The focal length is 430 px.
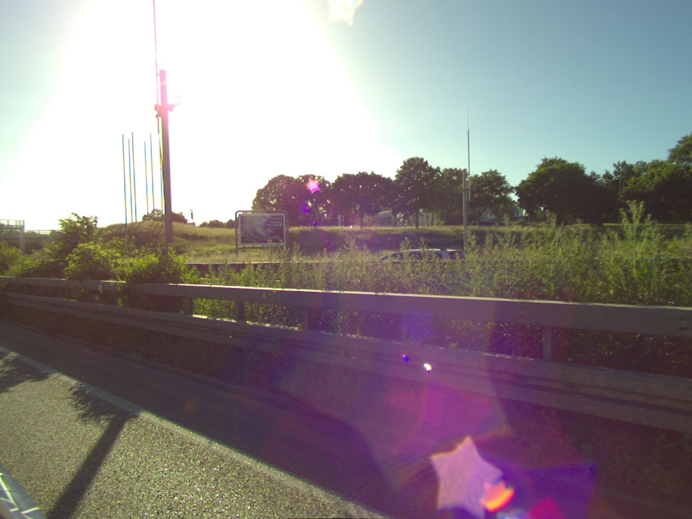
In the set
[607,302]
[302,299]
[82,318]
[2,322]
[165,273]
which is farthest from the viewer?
[2,322]

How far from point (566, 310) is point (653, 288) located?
933 mm

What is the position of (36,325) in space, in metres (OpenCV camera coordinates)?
(-7.24, 1.51, 9.96)

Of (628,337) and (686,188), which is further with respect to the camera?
(686,188)

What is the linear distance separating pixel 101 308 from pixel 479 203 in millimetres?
69649

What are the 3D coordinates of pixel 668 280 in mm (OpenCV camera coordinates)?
(2561, 158, 3475)

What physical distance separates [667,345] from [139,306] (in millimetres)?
7081

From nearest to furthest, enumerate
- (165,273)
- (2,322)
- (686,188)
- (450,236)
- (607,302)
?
(607,302)
(165,273)
(2,322)
(686,188)
(450,236)

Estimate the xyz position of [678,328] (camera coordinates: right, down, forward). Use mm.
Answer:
(2136, 434, 2817)

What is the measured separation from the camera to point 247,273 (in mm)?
7807

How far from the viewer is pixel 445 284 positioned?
502 cm

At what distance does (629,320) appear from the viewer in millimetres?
2969

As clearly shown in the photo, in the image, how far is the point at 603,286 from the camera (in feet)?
12.3

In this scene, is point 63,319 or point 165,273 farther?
point 63,319

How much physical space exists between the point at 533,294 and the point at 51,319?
10.0 meters

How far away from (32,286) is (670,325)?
14.1 meters

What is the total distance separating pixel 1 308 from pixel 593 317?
48.3 feet

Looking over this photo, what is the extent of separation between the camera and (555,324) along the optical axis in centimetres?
339

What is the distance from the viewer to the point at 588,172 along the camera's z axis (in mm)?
65317

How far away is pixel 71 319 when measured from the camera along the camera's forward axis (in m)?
8.93

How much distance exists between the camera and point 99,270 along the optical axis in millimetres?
9198

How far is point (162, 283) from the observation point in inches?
275

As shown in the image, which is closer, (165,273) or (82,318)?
(165,273)
